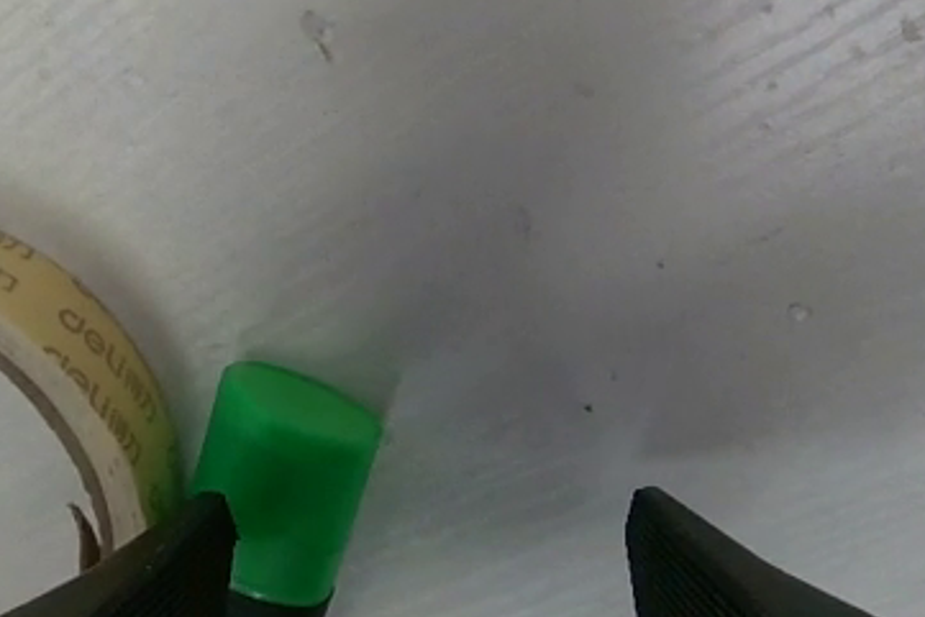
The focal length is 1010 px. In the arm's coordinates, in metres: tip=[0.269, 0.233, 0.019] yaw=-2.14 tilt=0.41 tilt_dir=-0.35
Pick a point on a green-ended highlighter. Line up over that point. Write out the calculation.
Green-ended highlighter: pixel (293, 449)
Spot straight below the gripper: (440, 447)
Offset right in the image ≈ -0.020 m
Offset up in the image ≈ 0.007 m
Image right, in the arm's axes = (cos(yaw), sin(yaw)) = (cos(-2.14), sin(-2.14)) = (-0.539, -0.842)
Image up, in the arm's axes = (-sin(yaw), cos(yaw)) = (0.842, -0.539)
Move = offset right × image right + offset up × image up = -0.020 × (-0.539, -0.842) + 0.007 × (0.842, -0.539) = (0.017, 0.013) m
Goal = tip + move = (0.269, 0.233) + (0.017, 0.013) = (0.286, 0.246) m
Distance to move = √(0.017² + 0.013²) = 0.021 m
Lined up before the move (within 0.02 m)? 0.021 ≥ 0.02, so no
